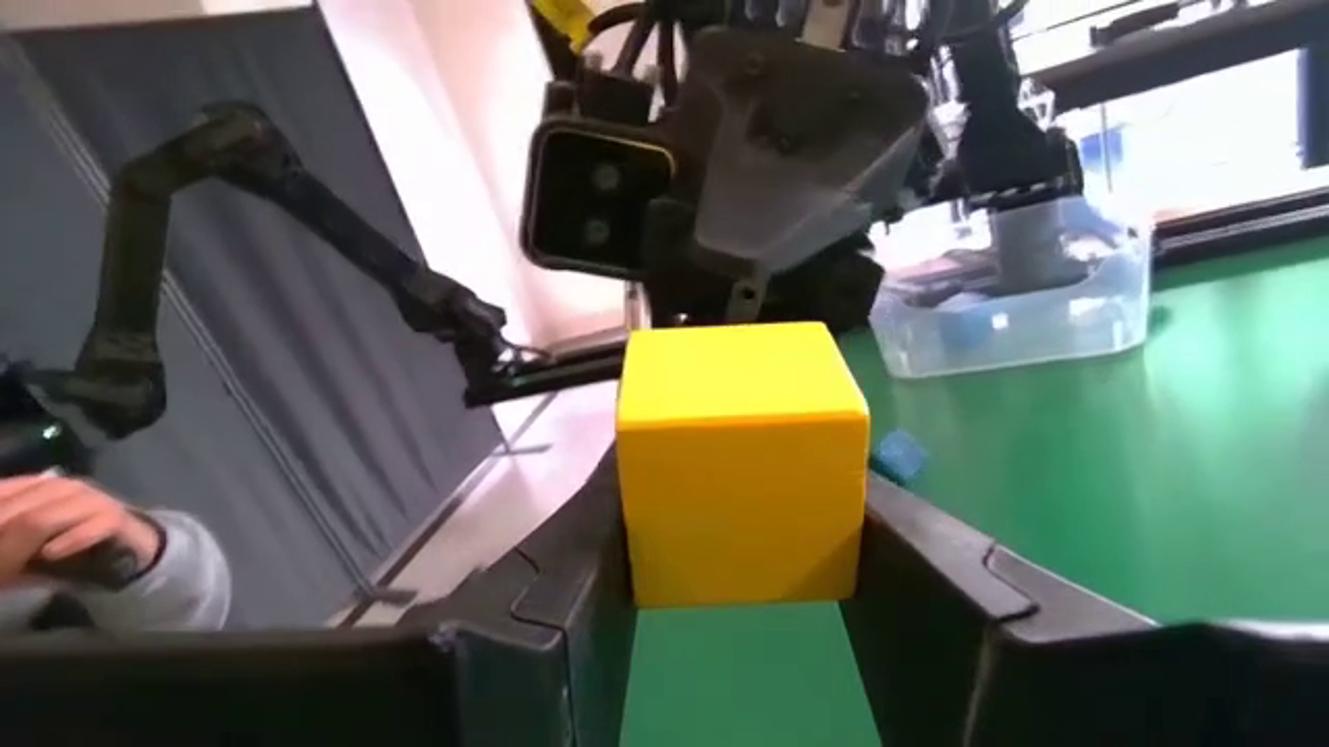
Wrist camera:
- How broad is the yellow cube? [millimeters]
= 31
